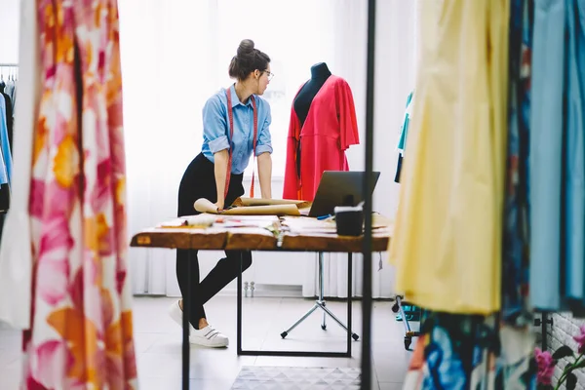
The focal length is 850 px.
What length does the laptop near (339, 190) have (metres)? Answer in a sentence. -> I make the laptop near (339, 190) about 0.35 m.
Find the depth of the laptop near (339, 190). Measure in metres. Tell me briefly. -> Close to 3.76 m.
